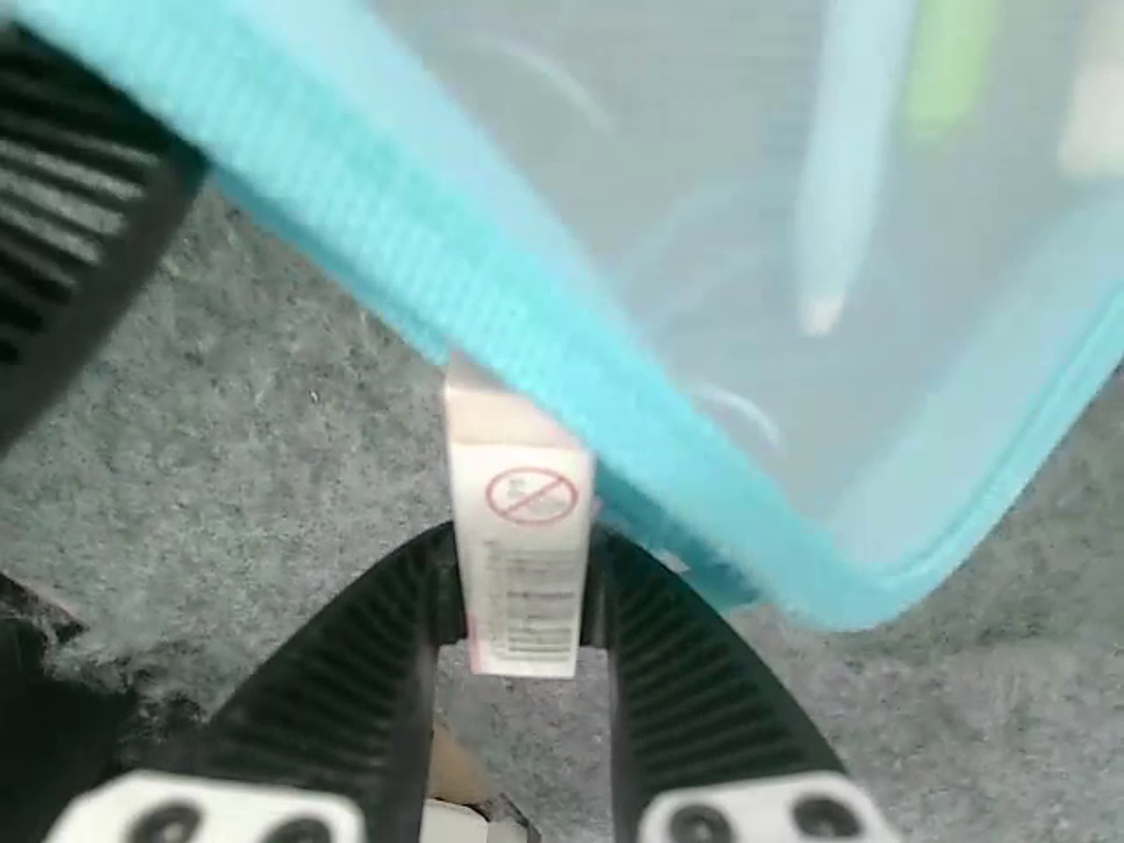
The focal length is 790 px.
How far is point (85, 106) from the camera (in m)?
0.07
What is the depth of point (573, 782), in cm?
26.9
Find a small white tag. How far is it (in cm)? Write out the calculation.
Location: (522, 589)
Endpoints: (453, 522), (593, 512)
Span in the image = sqrt((593 - 453)^2 + (522 - 512)^2) = 140 px
Physical span: about 1.9 cm
Distance from the camera = focal length * physical span / span in the image = 790 * 1.9 / 140 = 10.7 cm
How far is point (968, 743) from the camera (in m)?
0.26
